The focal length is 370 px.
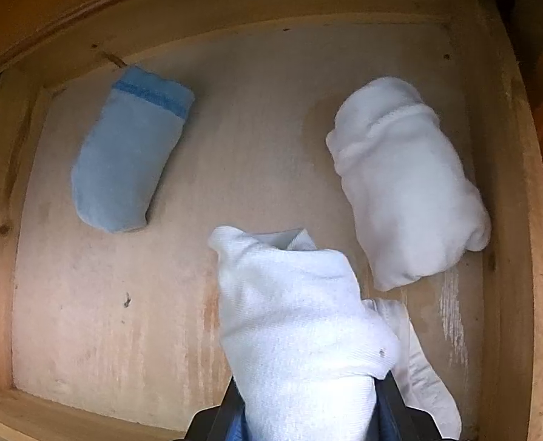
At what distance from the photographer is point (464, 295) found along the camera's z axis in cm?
17.8

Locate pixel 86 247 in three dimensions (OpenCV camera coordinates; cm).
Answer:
(-13.4, 1.5, 24.4)

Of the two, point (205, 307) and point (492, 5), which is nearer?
point (492, 5)

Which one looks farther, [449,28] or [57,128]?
[57,128]

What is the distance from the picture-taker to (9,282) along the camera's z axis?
0.250 metres

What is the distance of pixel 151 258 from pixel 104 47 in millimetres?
185

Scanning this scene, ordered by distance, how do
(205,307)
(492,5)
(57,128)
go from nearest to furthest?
(492,5) < (205,307) < (57,128)

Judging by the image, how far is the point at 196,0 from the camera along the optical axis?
0.745 feet

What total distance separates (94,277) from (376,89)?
0.214 metres

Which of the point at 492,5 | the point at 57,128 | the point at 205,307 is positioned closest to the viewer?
the point at 492,5

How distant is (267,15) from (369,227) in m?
0.185

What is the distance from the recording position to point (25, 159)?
0.275 meters

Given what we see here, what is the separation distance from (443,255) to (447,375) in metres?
0.071

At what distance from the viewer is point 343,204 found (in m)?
0.209

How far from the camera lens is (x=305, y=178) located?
219mm

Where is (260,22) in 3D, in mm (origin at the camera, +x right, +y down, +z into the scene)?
(-12, -154, 257)

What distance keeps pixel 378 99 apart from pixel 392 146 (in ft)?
0.094

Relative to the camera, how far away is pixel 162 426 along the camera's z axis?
0.651ft

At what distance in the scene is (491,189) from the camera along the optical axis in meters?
0.163

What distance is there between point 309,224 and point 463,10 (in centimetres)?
16.7

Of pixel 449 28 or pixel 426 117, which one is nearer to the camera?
pixel 426 117

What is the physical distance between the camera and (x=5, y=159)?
0.255 metres

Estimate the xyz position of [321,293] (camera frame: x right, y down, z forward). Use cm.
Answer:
(1.4, 2.0, 10.0)
